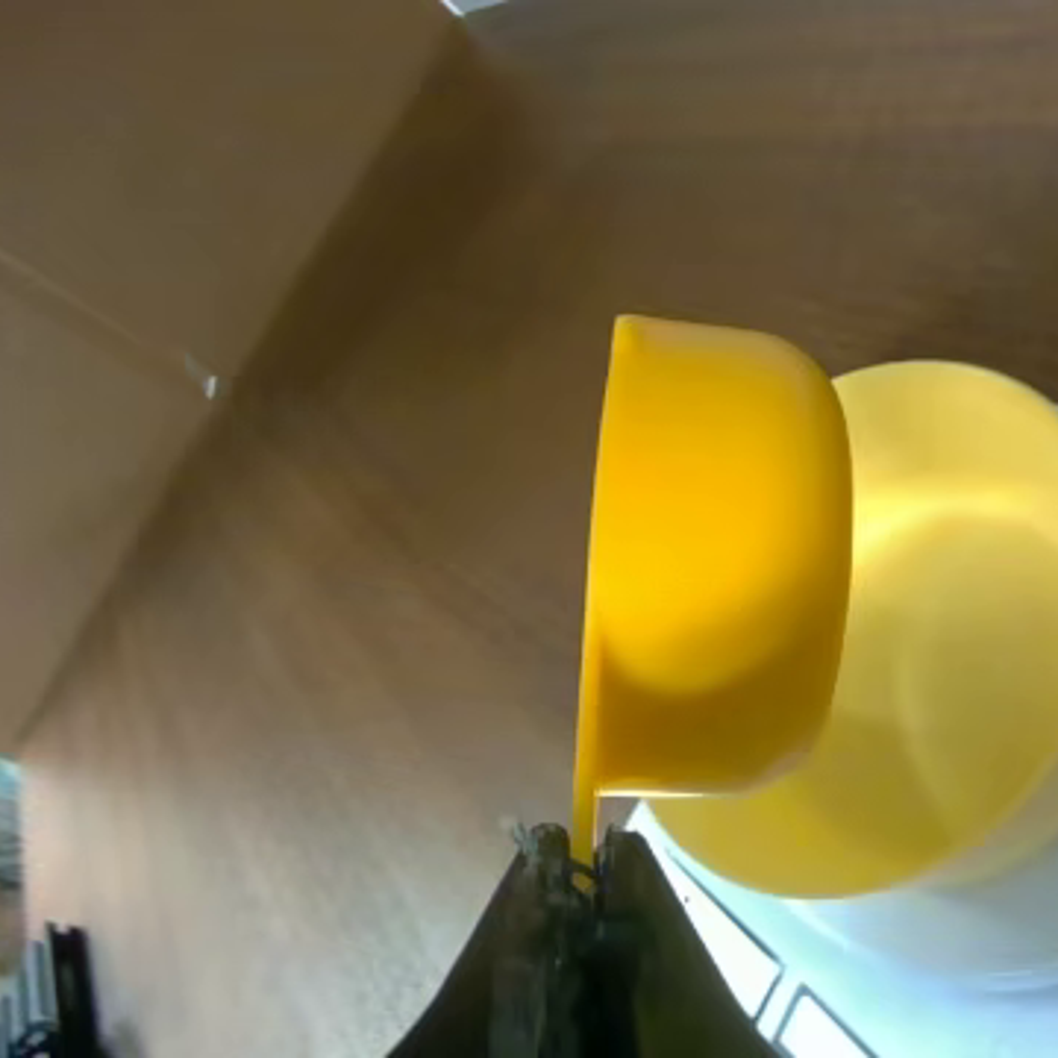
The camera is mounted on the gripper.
Q: Based on the image, is the yellow scoop at pixel (721, 456) more than 5.3 cm across? Format: JSON
A: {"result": false}
Q: Identify the direction, left or right, in which the yellow scoop at pixel (721, 456) must move to be horizontally centred in the picture. Format: JSON
A: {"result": "left"}
